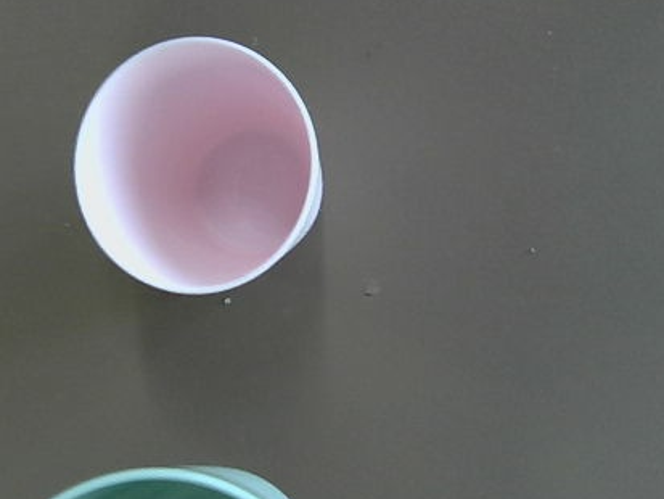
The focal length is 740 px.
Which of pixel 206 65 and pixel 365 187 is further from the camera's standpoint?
pixel 365 187

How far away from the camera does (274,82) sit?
0.739 ft

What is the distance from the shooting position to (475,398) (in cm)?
29.0

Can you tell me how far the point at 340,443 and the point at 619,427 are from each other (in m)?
0.103

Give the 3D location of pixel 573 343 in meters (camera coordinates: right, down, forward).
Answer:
(0.089, 0.035, 0.286)

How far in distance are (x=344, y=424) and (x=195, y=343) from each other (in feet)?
0.225

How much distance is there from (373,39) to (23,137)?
157 mm

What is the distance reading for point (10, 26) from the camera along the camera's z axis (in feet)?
1.039

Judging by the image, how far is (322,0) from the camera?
0.981ft

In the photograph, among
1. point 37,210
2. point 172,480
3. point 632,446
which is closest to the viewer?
point 172,480

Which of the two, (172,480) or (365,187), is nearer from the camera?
(172,480)

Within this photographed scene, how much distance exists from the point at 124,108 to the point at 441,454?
174 mm

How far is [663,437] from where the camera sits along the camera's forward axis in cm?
28.2

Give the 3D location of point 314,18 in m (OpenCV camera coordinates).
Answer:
(-0.007, -0.094, 0.300)

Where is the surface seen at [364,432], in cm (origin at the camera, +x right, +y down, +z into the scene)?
(1.2, 7.2, 29.5)

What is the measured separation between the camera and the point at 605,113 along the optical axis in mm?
285

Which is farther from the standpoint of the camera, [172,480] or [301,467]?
[301,467]

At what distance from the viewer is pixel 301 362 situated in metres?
0.299

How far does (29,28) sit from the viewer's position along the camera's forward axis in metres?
0.316

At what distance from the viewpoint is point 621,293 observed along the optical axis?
28.4 cm

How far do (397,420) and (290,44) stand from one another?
0.156 m

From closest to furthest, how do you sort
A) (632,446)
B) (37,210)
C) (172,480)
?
(172,480), (632,446), (37,210)

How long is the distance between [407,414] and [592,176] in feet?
0.374
